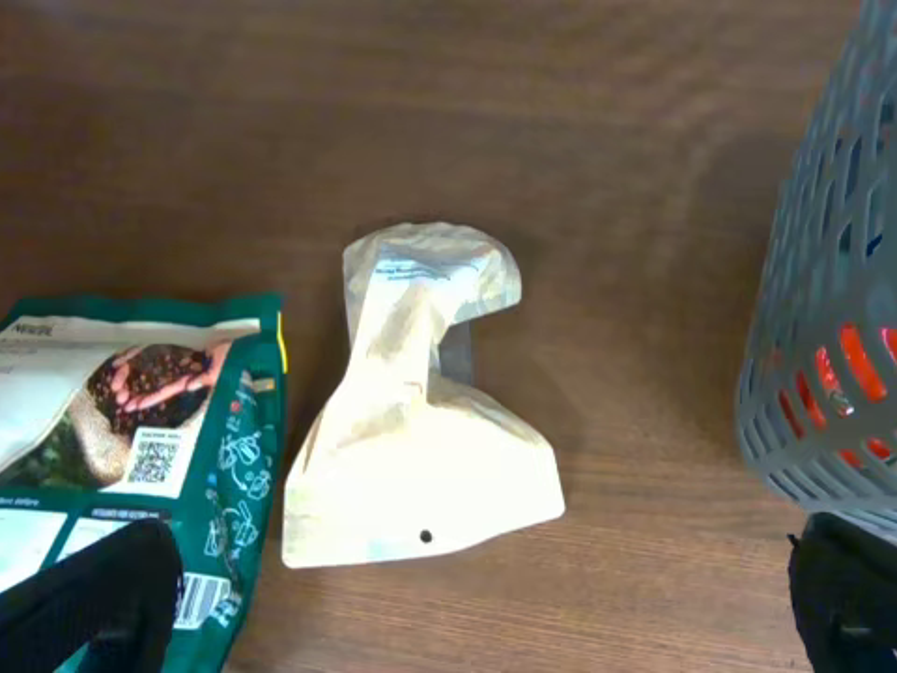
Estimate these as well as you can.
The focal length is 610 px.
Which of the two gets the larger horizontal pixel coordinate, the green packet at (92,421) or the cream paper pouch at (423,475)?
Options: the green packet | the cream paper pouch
the cream paper pouch
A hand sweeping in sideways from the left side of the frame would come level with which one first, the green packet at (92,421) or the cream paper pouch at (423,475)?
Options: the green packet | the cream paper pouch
the green packet
